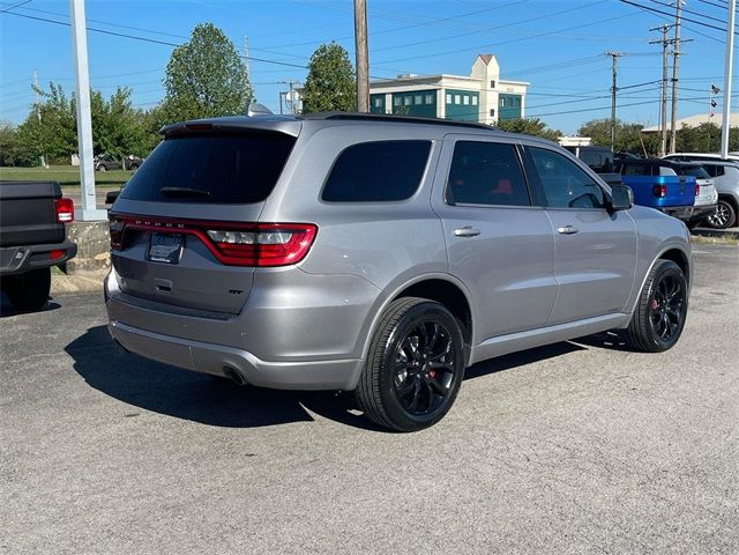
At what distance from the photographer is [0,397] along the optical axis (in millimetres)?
5352

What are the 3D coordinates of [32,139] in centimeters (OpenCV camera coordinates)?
(-2456, -1007, 5634)

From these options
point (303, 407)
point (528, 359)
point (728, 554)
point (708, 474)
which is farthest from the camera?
point (528, 359)

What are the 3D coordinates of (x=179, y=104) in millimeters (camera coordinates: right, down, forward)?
(-13813, -12554, 56156)

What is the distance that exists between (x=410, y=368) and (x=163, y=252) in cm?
158

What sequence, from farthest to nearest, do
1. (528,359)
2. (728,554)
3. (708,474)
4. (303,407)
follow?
(528,359), (303,407), (708,474), (728,554)

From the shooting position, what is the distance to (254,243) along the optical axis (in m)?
3.98

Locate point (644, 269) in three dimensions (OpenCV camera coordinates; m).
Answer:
(2.29, -0.06, 6.42)

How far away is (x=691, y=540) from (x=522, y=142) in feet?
10.0

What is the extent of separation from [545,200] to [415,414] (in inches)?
78.0

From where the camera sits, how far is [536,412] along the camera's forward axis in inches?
199

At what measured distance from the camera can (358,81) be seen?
16.0m

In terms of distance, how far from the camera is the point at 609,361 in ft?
21.1

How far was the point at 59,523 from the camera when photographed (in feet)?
11.5

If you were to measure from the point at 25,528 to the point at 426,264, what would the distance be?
2473 mm

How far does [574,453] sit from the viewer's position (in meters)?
4.32

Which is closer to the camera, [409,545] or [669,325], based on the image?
[409,545]

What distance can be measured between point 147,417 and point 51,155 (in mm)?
52774

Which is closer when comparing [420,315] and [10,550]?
[10,550]

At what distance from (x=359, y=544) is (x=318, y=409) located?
1813 mm

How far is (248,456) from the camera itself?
14.1ft

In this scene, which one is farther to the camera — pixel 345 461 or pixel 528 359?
pixel 528 359

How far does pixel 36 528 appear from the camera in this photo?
3449mm
